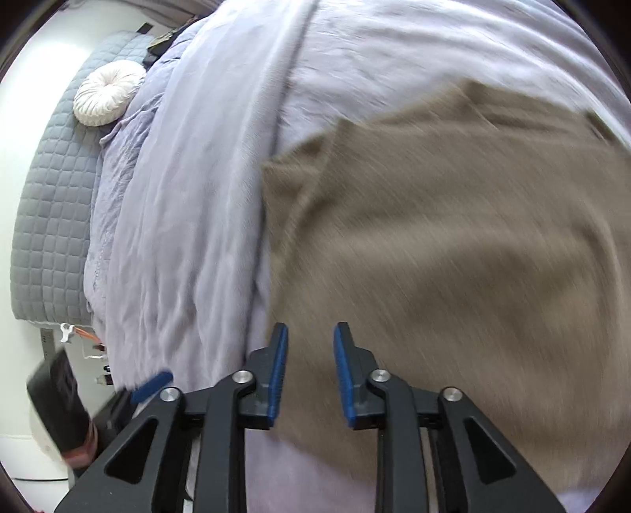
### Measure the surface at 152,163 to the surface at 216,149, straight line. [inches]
Roughly 10.3 inches.

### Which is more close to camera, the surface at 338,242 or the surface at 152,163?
The surface at 338,242.

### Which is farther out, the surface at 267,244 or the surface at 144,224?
The surface at 144,224.

